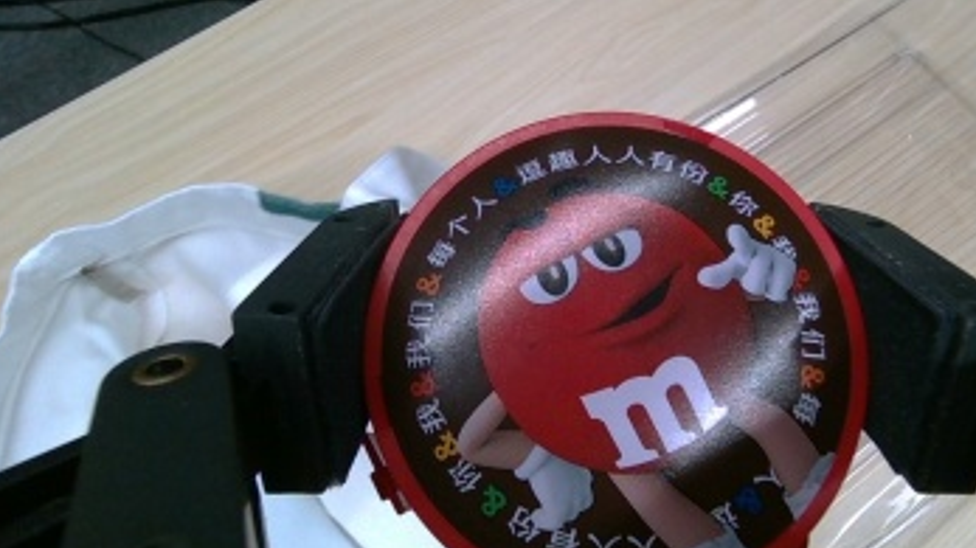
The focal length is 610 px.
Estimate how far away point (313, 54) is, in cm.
36.1
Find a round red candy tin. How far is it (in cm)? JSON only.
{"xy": [614, 358], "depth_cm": 8.1}
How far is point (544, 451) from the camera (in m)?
0.079
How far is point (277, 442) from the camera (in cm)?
7.3
